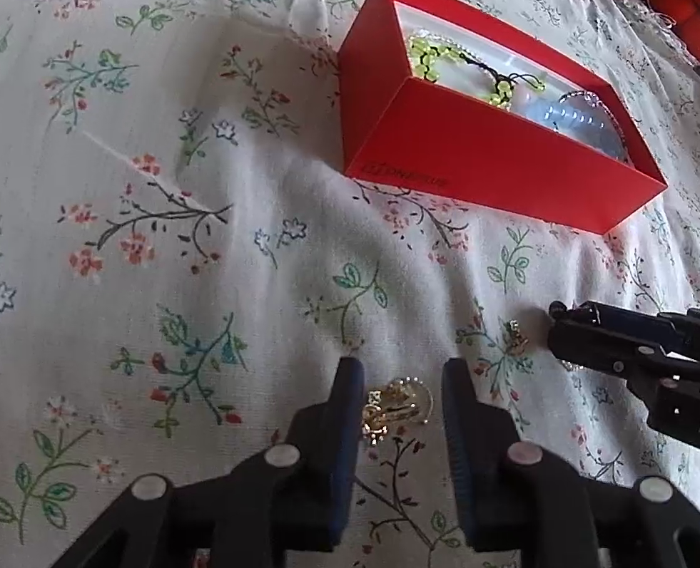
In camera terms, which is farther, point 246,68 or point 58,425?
point 246,68

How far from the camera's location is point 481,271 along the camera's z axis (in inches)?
7.34

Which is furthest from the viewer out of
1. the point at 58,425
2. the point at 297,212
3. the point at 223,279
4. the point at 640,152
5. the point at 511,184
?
the point at 640,152

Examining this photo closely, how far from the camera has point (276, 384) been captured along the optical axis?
135 mm

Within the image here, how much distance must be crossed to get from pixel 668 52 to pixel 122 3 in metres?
0.720

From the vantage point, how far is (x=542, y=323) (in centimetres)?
19.4

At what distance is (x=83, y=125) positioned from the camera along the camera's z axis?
13.6cm

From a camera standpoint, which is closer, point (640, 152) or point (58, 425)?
point (58, 425)

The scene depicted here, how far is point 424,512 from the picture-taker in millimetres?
133

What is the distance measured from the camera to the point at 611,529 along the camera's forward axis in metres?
0.058

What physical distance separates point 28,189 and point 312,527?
0.138 metres

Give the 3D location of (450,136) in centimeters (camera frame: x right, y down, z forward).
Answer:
(3.9, -5.8, 16.1)

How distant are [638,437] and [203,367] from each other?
20.5cm

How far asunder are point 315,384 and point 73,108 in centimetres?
13.9

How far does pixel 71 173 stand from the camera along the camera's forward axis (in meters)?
0.128

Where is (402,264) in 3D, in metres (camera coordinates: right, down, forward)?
(0.020, -0.007, 0.169)

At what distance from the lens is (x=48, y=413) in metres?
0.100

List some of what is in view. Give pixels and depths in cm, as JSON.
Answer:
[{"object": "small gold ornament", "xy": [393, 409], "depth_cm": 14.7}]
